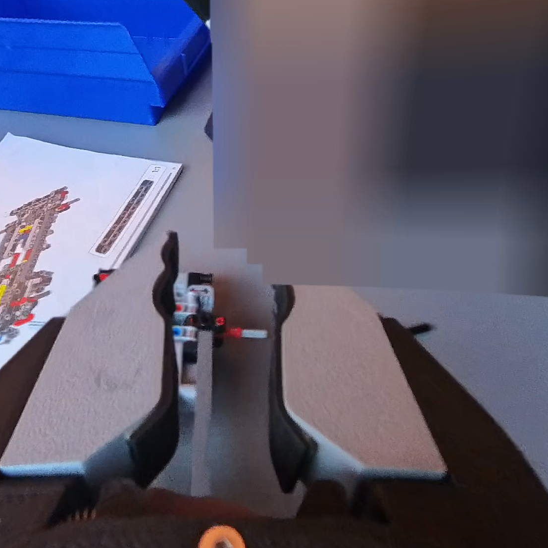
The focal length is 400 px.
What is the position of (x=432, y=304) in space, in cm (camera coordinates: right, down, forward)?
(9.8, 2.0, 27.3)

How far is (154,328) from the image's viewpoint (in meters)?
0.088

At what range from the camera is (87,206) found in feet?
1.050

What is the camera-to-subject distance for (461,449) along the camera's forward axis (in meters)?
0.070

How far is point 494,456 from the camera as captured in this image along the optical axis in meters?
0.070

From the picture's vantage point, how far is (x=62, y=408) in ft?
0.223

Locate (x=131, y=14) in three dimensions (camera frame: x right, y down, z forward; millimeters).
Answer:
(-187, -333, 490)

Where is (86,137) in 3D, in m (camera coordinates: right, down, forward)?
(-0.195, -0.139, 0.384)

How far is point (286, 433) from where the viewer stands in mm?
72

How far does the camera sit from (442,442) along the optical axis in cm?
7.1

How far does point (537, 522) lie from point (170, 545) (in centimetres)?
5.1

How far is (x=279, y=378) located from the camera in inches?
3.11

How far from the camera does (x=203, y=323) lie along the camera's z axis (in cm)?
22.1
